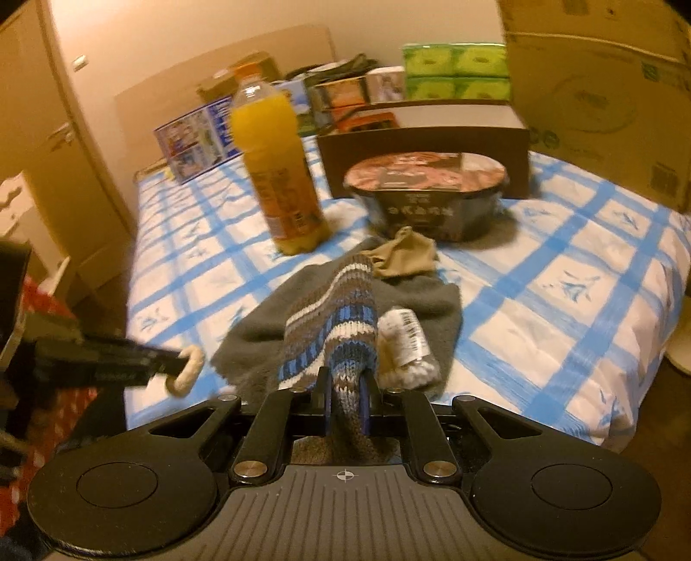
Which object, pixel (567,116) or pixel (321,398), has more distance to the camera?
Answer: Pixel (567,116)
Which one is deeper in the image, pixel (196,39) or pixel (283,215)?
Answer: Pixel (196,39)
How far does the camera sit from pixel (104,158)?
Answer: 1.301 meters
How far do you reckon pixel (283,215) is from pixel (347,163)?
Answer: 0.155 meters
